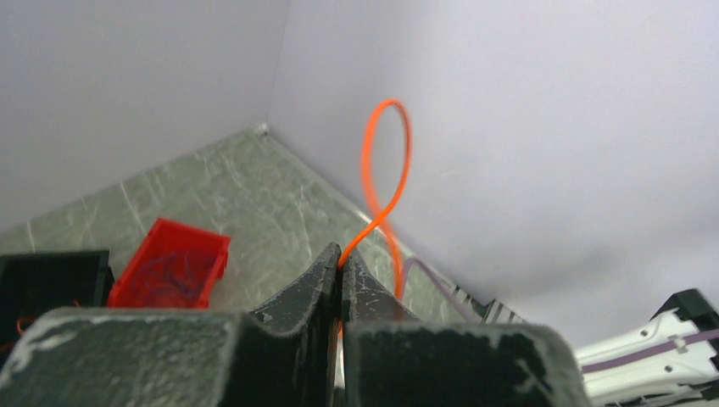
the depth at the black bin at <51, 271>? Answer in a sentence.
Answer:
The camera depth at the black bin at <51, 271> is 20.2 inches.
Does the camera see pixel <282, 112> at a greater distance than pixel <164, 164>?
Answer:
yes
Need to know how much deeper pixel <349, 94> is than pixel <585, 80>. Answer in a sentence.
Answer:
The depth gap between pixel <585, 80> and the farther pixel <349, 94> is 9.6 inches.
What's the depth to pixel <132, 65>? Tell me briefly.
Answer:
Pixel <132, 65> lies at roughly 22.7 inches from the camera.
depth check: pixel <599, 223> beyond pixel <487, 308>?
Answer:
no
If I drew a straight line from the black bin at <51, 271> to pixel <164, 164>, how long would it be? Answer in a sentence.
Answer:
Measured point to point, the black bin at <51, 271> and pixel <164, 164> are 12.0 inches apart.
